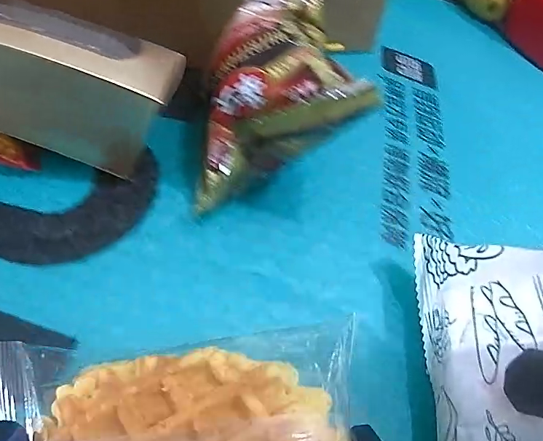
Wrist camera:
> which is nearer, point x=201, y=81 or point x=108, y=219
point x=108, y=219
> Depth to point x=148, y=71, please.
about 14.8 centimetres
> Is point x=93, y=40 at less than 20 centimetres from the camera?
yep
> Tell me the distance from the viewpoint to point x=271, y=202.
about 17.8 centimetres
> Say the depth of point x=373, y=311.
about 15.5 centimetres
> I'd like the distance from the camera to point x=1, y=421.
about 8.4 centimetres
